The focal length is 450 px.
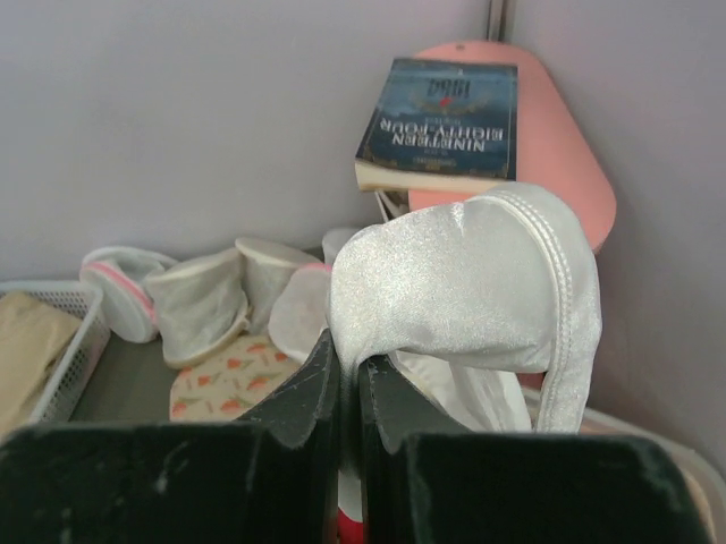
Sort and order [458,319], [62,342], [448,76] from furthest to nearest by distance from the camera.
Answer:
[62,342] → [448,76] → [458,319]

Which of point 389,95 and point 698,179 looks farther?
point 389,95

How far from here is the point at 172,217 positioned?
0.757 metres

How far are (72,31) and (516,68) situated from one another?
0.535m

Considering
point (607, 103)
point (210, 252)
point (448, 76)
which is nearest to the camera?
point (607, 103)

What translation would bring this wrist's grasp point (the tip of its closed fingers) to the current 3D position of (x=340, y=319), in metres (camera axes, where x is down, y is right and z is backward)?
(-0.008, -0.002, 0.027)

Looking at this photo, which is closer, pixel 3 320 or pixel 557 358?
pixel 557 358

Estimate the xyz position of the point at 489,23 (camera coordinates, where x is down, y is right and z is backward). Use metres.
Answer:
(-0.350, 0.175, -0.609)

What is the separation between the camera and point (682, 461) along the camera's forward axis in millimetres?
398

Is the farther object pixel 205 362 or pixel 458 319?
pixel 205 362

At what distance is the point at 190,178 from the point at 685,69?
64.4 cm

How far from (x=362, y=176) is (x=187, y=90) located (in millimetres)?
355

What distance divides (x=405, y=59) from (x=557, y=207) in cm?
45.6

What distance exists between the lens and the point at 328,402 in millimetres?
85

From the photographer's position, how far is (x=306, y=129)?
68.7cm

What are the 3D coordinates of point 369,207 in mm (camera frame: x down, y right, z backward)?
(-126, 12, -829)

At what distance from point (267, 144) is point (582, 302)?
635 mm

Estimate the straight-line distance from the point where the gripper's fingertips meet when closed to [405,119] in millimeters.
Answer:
355

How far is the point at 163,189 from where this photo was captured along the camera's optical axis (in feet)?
2.345

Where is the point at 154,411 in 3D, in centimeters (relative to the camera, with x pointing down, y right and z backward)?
(21.7, -33.1, -70.2)

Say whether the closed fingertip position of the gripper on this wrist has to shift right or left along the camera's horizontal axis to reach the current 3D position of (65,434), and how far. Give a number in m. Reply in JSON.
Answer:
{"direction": "left", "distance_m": 0.019}

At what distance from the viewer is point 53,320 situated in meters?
0.721

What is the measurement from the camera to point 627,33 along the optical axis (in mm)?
392

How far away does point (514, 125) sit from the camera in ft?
1.444

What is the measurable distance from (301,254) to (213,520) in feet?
2.416

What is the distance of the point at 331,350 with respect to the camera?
0.384ft

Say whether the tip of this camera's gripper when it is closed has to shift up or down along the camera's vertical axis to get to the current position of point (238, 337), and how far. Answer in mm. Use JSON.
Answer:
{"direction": "down", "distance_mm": 78}
